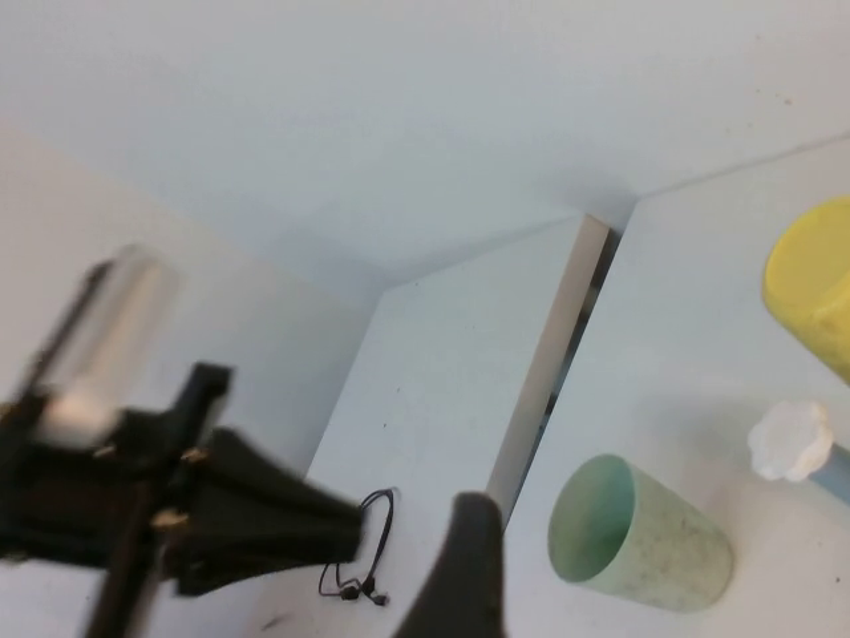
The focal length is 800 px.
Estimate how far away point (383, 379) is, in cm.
121.9
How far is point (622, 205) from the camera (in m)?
0.82
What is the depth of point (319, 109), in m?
0.89
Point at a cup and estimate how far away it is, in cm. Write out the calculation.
Location: (627, 538)
Edges: (555, 507), (731, 561)
Span in the image = √((731 - 555)² + (561 - 507)²) = 184 px
Actual span ≈ 10.6 cm
Depth = focal length · actual span / span in the image = 800 · 10.6 / 184 = 46.1 cm
